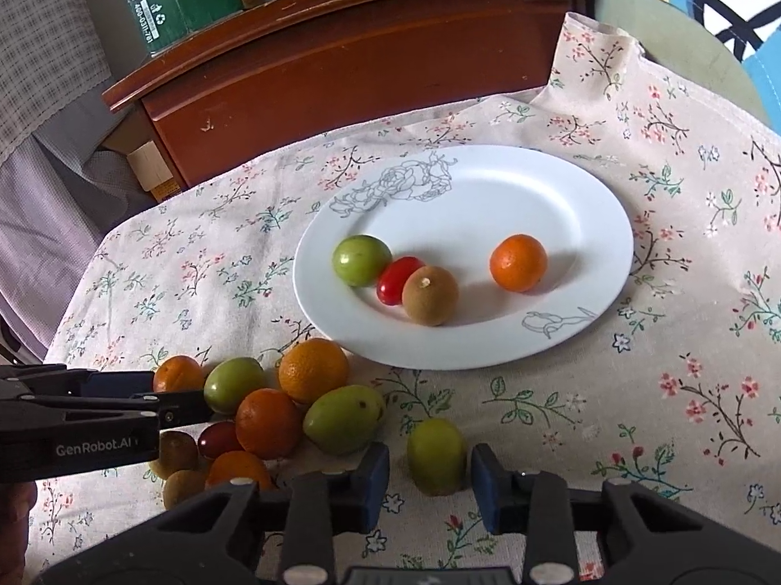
Hauling the red cherry tomato at x=398, y=279 over to the small orange at x=518, y=262, which side of the red cherry tomato at x=398, y=279 is the trailing side, left or right?
Answer:
left
From the camera's view, does putting your hand on the left side of the red cherry tomato at x=398, y=279 and pushing move the red cherry tomato at x=398, y=279 toward the small orange at x=518, y=262?
Answer:
yes
If a curtain were drawn across the photo starting from the left edge, would the white plate at x=545, y=202 be hidden before the centre is?
Answer:
no
